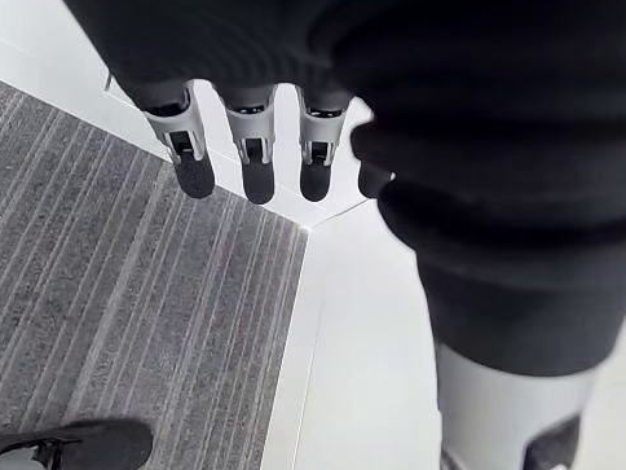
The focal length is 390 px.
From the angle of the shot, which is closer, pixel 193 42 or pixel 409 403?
pixel 193 42

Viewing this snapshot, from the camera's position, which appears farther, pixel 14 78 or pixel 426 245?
pixel 14 78

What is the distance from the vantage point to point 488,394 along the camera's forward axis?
0.199 feet

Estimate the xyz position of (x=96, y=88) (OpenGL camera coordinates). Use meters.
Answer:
(-0.289, 0.197, -0.539)

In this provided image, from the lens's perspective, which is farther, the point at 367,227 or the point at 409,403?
the point at 367,227

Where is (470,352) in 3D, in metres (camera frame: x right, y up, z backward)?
(0.025, -0.018, -0.060)

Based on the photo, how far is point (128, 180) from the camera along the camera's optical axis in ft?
1.943

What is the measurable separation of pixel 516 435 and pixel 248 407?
60.6 cm

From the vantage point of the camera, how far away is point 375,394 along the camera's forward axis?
1.528 feet

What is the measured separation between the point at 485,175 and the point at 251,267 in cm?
62.3

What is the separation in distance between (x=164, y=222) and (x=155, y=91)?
0.535 meters

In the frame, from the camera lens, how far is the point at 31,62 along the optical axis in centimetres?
50.7

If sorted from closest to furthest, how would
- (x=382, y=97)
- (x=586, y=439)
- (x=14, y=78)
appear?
1. (x=382, y=97)
2. (x=586, y=439)
3. (x=14, y=78)

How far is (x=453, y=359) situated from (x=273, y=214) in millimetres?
645

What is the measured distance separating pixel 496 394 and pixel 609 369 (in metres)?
0.286

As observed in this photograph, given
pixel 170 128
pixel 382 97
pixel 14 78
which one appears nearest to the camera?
pixel 382 97

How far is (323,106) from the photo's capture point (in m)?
0.121

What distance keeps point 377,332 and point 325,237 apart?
22.5 centimetres

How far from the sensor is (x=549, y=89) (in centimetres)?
4.1

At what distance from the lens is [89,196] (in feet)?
1.854

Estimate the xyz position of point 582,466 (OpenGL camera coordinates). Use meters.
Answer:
(0.187, -0.160, -0.265)

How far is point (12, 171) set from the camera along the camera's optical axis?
1.734ft

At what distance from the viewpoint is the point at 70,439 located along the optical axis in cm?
48.1
